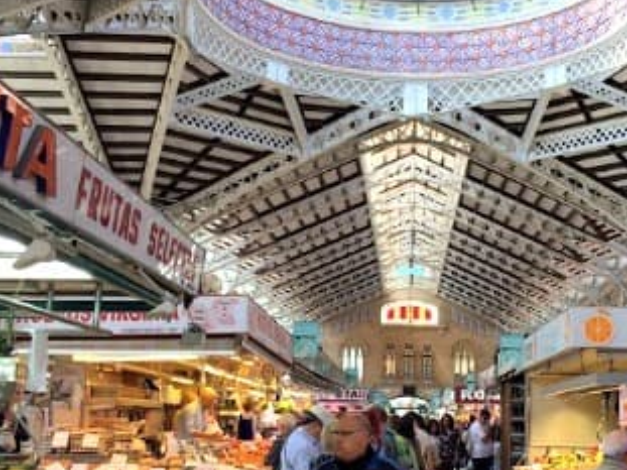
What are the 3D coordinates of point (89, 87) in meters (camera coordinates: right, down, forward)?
(-3.23, -2.14, 16.47)

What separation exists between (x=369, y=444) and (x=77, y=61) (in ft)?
39.4

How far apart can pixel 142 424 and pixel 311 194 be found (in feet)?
35.4

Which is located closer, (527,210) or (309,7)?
(309,7)

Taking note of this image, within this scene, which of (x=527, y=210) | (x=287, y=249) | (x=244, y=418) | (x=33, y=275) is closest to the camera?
(x=33, y=275)

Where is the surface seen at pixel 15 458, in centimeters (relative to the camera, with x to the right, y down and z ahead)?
(-245, 185, 945)

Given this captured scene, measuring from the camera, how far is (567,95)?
60.4ft

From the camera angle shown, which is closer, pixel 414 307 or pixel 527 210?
pixel 527 210

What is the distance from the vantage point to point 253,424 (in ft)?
68.2

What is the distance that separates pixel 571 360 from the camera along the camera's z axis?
42.3ft

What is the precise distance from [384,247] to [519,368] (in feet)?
72.8

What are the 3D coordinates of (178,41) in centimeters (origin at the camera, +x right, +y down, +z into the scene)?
(-176, -255, 1479)

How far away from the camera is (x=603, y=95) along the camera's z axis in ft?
55.1

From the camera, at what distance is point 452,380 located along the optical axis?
161ft

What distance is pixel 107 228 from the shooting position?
5.10m

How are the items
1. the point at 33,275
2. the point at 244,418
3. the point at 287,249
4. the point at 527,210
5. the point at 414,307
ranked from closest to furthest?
1. the point at 33,275
2. the point at 244,418
3. the point at 527,210
4. the point at 287,249
5. the point at 414,307

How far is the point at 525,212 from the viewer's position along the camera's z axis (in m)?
26.1

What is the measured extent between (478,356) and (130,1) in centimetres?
3773

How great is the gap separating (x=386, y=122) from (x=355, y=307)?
31.2m

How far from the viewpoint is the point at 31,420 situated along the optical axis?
10846 mm

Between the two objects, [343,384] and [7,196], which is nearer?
[7,196]

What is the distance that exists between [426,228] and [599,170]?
14.5 metres

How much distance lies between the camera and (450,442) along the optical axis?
24651 mm
